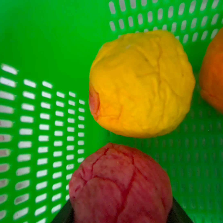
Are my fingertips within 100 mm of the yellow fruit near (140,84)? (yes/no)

Yes.

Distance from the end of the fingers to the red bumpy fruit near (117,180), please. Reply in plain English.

The distance separating the red bumpy fruit near (117,180) from the fingertips is 3.1 cm.

